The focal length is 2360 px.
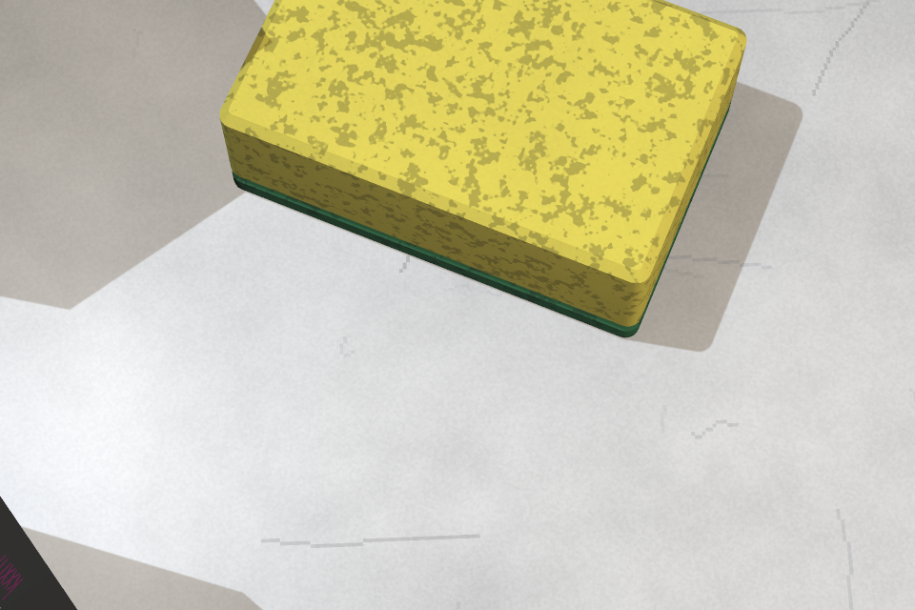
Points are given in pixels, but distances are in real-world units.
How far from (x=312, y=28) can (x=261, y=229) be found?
47 mm

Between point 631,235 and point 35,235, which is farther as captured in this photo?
point 35,235

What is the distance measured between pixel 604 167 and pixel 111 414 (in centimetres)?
11.3

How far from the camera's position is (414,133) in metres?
0.467

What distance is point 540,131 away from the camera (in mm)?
468

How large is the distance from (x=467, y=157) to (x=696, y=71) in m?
0.050

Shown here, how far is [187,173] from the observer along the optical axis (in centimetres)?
50.2

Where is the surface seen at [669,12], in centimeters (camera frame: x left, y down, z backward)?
(-4.3, -5.9, -47.6)

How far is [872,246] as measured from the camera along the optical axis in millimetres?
497

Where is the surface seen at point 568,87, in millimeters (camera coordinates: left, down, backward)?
(-22, -43, -471)

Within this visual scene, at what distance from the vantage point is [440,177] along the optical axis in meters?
0.464

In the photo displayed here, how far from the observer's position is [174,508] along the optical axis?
0.477 metres

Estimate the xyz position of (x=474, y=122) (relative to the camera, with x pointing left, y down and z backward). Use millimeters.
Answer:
(-3, -36, -468)

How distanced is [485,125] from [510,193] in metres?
0.015

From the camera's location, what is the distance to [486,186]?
0.463 metres

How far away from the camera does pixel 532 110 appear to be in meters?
0.469

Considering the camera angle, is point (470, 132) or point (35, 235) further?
point (35, 235)

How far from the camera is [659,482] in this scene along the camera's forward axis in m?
0.479

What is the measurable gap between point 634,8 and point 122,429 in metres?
0.135

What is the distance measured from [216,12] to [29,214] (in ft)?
0.200
